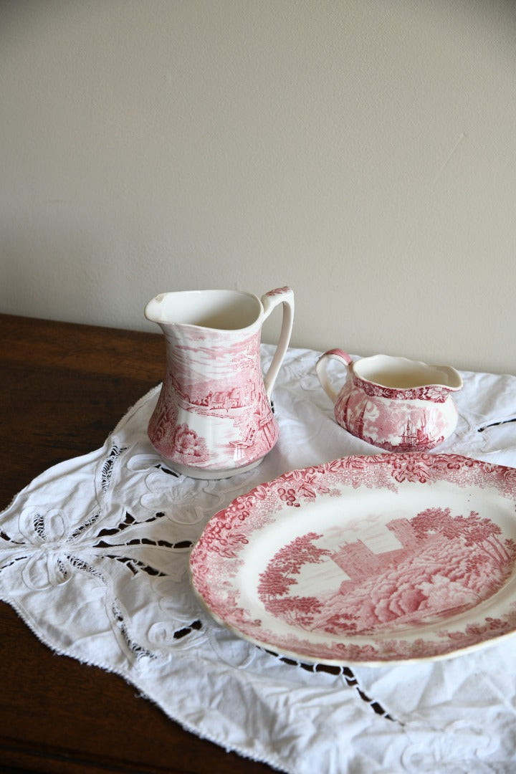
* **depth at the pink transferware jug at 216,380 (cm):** 95
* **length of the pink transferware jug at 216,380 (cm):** 16
